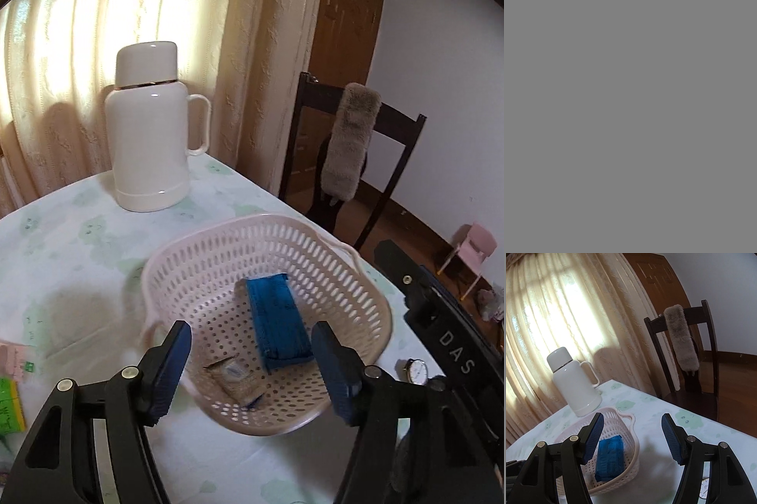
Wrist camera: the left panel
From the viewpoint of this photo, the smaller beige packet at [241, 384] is 16.6cm away.
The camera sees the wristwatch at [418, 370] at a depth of 18.3cm.
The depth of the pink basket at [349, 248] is 20.9cm.
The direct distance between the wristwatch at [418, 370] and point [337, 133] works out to 62.3cm.
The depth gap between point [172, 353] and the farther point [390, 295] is 18.7cm.
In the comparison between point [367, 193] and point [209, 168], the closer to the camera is point [209, 168].
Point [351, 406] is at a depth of 6.0cm.
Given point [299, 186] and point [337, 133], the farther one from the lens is point [299, 186].
